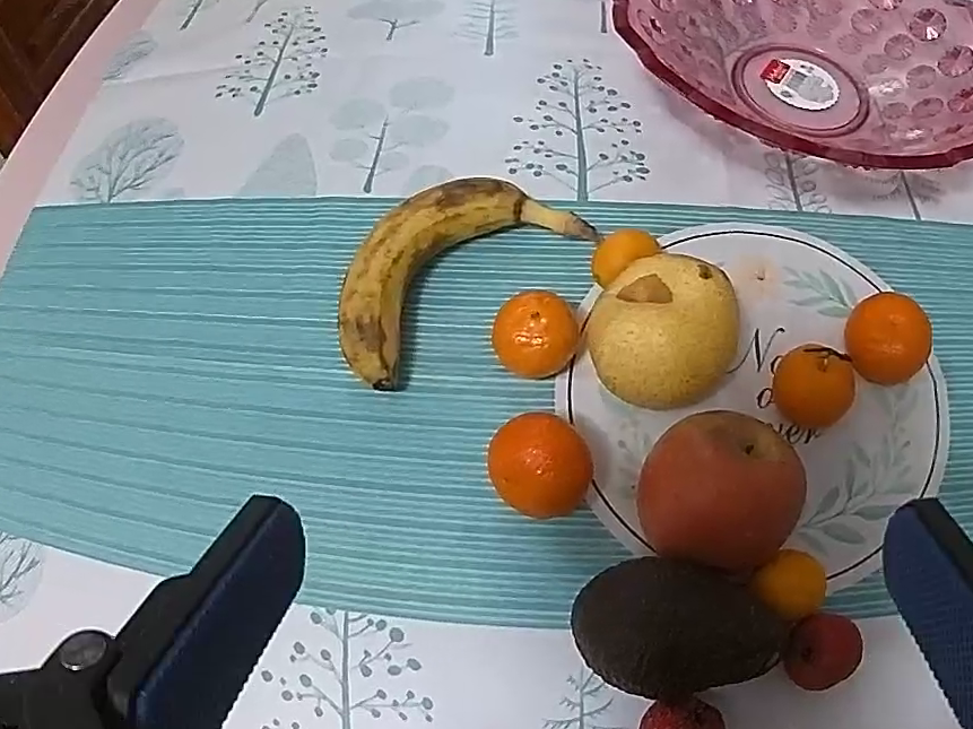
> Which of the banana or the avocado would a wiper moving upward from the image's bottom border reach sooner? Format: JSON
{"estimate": "the avocado"}
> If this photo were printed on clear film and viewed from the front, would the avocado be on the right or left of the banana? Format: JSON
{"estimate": "right"}
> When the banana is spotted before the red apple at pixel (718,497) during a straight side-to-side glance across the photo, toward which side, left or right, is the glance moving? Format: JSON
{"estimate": "right"}
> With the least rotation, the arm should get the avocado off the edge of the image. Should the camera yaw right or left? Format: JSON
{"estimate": "left"}
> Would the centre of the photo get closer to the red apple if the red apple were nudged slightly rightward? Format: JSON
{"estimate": "no"}
